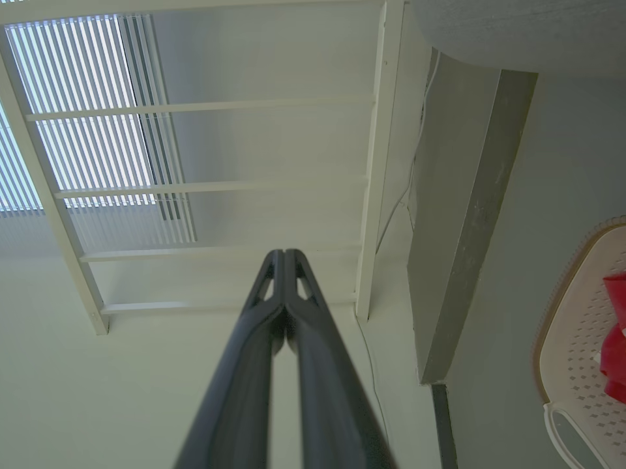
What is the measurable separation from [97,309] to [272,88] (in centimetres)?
85.5

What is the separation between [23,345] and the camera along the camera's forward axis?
92.3 centimetres

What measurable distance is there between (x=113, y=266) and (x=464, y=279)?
105.8cm

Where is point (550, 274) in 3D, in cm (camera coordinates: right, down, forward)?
(41.8, 7.1, 60.7)

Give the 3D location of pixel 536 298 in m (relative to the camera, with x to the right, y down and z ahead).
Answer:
(0.419, 0.121, 0.643)

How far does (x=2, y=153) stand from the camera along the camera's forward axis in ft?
3.006

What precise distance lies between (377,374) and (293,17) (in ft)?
3.379

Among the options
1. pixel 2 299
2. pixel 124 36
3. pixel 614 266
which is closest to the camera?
pixel 614 266

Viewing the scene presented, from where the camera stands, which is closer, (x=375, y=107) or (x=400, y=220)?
(x=375, y=107)

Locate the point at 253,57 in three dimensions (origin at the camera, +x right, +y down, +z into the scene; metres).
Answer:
(-0.158, -0.473, 0.835)

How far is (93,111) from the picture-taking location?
695 mm

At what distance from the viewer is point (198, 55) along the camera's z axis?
80.9 cm

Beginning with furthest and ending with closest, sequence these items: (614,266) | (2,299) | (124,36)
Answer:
(2,299) → (124,36) → (614,266)

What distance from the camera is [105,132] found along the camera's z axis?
2.427ft

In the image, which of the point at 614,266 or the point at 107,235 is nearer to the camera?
the point at 614,266

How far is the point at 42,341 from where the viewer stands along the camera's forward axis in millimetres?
934

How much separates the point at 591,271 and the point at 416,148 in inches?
24.79

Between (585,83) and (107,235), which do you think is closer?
(585,83)

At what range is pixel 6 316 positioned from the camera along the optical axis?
94.5 cm

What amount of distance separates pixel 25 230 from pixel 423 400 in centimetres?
145.1

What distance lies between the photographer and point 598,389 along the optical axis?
447mm

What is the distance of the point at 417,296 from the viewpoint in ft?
3.328

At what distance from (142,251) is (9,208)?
2.023ft
